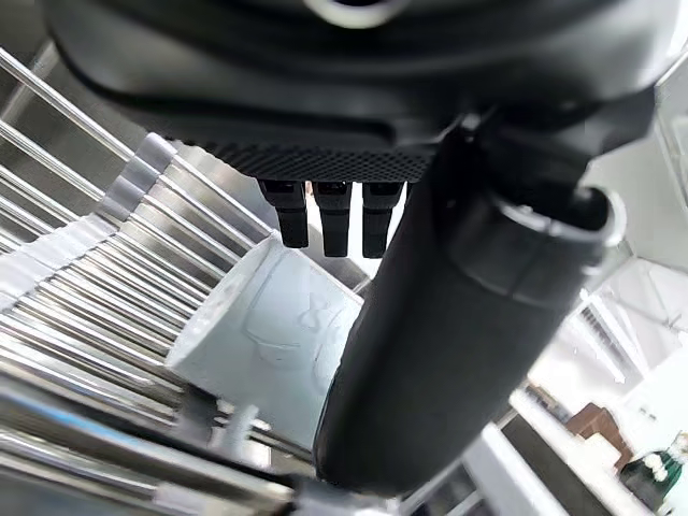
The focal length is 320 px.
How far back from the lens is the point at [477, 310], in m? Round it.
Estimated at 0.05 m.
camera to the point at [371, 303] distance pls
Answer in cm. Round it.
It's 7 cm away.
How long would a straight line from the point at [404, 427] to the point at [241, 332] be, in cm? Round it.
approx 9 cm
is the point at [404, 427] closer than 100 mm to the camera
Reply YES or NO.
YES
